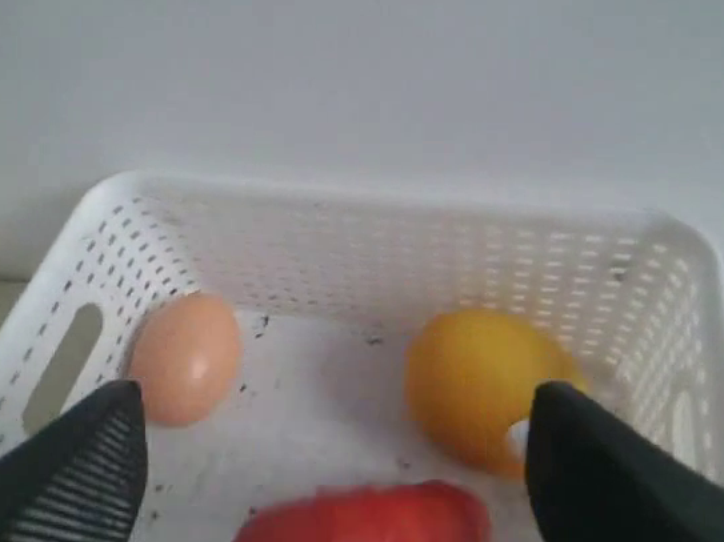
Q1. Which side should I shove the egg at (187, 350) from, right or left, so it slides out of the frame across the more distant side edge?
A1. Left

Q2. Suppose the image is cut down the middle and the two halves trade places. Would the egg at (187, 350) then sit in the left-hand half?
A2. No

